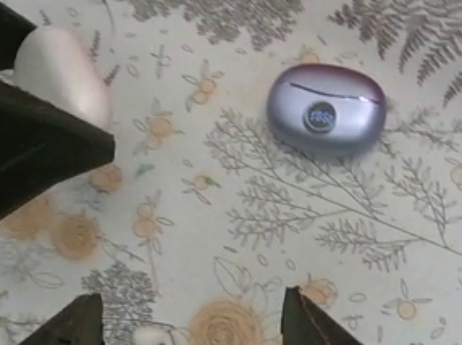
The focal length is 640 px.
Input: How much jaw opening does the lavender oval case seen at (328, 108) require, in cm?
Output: Best guess: 6.1 centimetres.
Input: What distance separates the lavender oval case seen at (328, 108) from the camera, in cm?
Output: I'd say 32.9 centimetres.
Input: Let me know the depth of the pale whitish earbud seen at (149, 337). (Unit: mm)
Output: Looks like 348 millimetres.
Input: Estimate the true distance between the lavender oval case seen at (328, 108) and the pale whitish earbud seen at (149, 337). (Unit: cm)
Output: The distance is about 15.6 centimetres.
